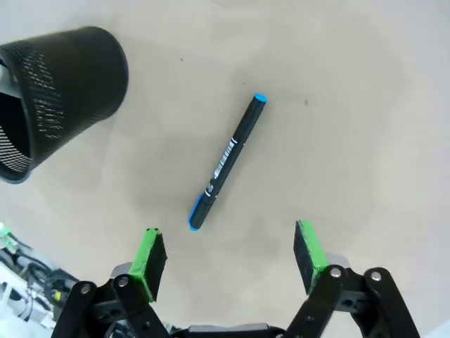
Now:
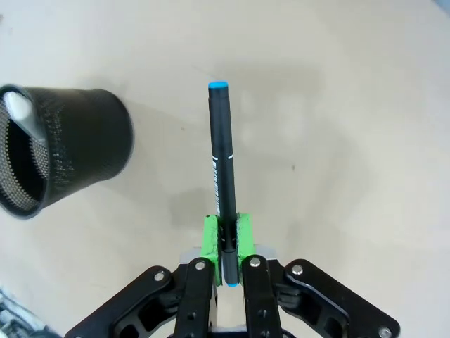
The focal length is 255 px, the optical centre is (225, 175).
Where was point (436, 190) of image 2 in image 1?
out of view
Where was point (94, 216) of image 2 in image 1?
[95, 158]
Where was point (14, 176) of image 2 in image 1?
[4, 136]
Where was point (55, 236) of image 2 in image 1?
[59, 182]
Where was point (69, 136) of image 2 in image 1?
[50, 88]
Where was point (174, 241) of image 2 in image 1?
[179, 180]
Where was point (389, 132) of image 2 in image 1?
[417, 75]
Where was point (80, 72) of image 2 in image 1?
[66, 11]
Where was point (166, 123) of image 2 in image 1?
[163, 55]
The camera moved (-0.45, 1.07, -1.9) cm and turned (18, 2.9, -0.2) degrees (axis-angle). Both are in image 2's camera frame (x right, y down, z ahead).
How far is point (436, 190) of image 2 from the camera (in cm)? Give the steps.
In image 1: out of view, so can't triangulate
Depth by eye ≈ 17.6 cm
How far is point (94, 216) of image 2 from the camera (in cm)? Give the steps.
In image 1: (95, 158)
Lens distortion: too large to triangulate
Depth by eye ≈ 22.2 cm
